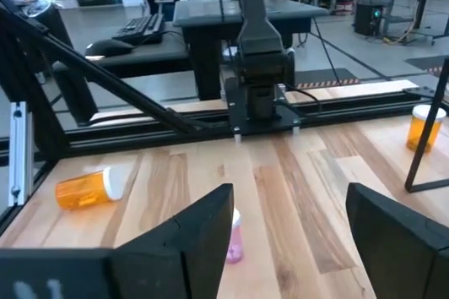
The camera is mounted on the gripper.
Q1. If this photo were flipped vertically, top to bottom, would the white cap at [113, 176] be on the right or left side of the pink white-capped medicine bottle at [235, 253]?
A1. left

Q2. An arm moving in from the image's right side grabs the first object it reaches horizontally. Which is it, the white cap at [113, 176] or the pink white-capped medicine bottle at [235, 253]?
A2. the pink white-capped medicine bottle

